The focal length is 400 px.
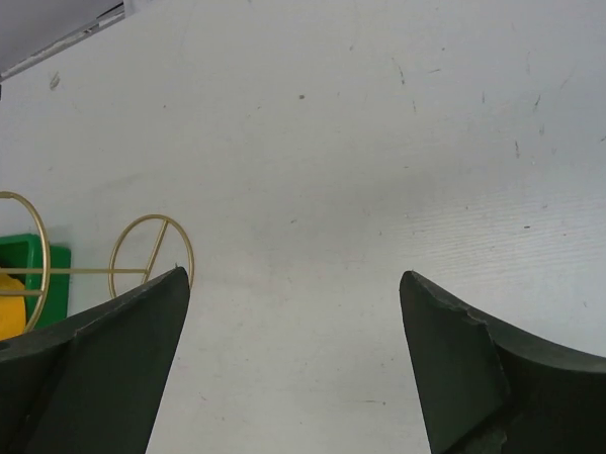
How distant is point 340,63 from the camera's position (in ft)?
1.418

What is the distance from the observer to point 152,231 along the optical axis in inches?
20.44

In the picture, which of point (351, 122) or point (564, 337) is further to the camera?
point (351, 122)

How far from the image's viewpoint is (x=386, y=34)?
413 millimetres

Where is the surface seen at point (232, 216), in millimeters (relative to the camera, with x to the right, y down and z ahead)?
(-83, -12, 467)

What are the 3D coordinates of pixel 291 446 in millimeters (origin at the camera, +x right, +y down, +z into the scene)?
(-11, 222, 393)

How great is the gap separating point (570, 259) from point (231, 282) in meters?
0.332

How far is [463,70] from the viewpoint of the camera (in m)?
0.374

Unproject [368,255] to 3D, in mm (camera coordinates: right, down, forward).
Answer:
(65, 28, 389)

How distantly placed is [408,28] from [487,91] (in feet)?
0.354

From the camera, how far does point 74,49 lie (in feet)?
2.147

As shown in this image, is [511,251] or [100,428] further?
[511,251]

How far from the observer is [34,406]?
67 millimetres

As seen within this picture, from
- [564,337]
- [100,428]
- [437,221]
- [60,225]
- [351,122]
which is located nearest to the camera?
[100,428]

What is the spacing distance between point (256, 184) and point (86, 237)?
0.956 feet

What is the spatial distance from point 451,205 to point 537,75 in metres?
0.135

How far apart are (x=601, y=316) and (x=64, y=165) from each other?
0.705 m

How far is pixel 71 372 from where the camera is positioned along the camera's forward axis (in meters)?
0.077

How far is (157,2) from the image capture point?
58.1 centimetres

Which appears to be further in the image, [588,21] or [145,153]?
[145,153]

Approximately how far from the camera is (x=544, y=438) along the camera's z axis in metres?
0.059

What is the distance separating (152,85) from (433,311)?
0.558 metres

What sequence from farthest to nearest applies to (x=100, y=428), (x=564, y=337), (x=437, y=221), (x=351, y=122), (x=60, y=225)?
1. (x=60, y=225)
2. (x=351, y=122)
3. (x=437, y=221)
4. (x=564, y=337)
5. (x=100, y=428)
